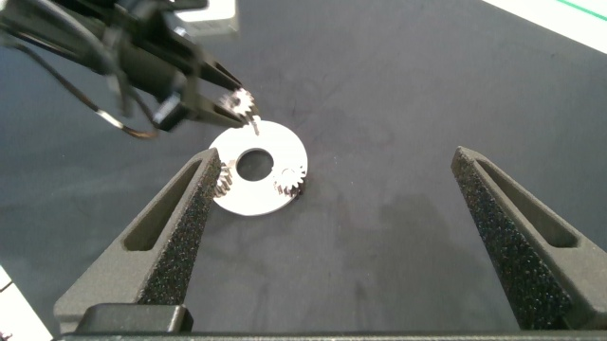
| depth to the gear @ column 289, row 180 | 37.9 cm. |
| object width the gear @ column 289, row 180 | 3.8 cm. |
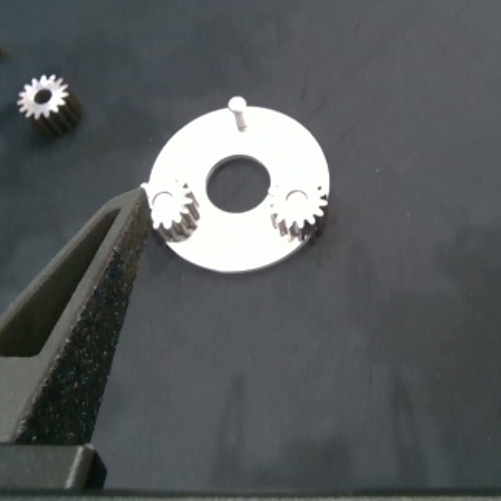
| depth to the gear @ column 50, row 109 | 38.8 cm. |
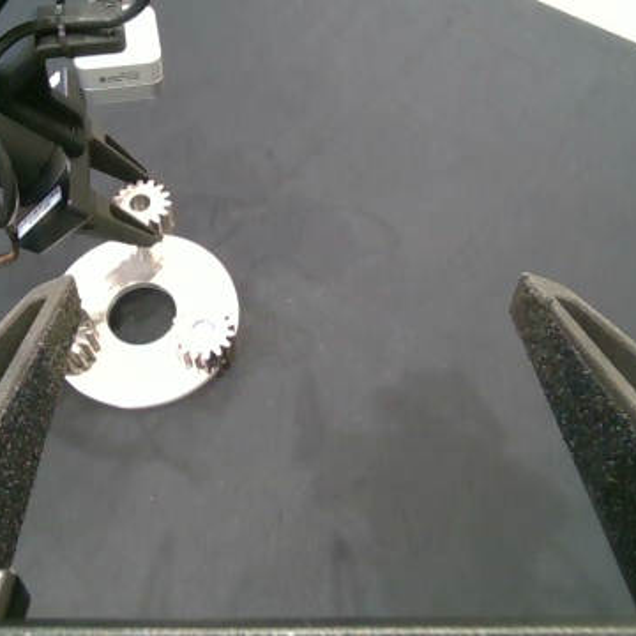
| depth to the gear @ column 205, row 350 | 38.0 cm. |
